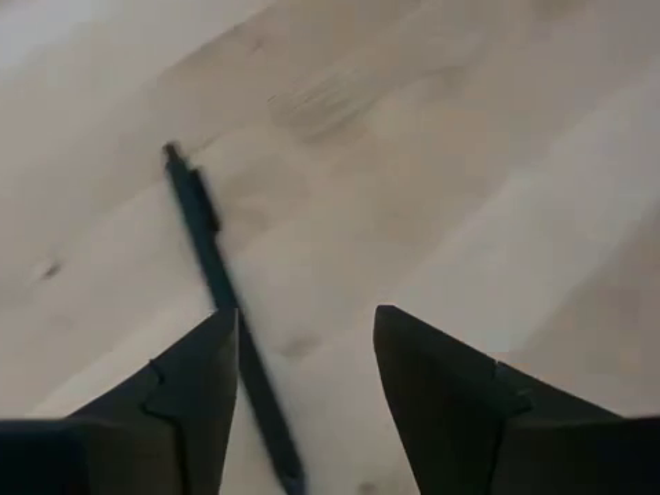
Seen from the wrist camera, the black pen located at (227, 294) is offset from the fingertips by 26 mm left.
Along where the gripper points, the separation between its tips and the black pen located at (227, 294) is 55 mm.
